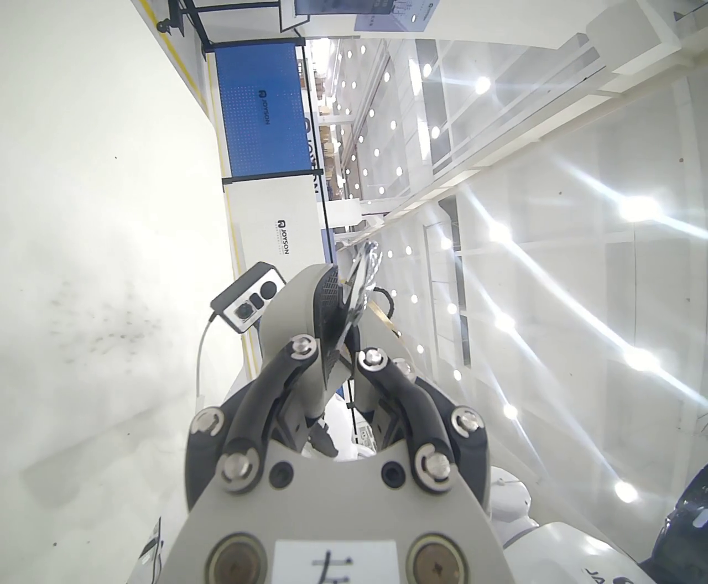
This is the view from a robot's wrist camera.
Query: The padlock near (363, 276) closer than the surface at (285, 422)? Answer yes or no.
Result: No.
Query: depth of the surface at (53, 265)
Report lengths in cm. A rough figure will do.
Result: Around 17 cm.
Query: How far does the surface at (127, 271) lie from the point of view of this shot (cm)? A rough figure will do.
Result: It's 26 cm away.
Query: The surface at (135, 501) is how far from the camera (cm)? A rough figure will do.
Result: The camera is 23 cm from the surface at (135, 501).
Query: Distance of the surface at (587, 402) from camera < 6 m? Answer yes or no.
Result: Yes.
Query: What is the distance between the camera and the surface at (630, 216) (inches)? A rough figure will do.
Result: The camera is 125 in from the surface at (630, 216).
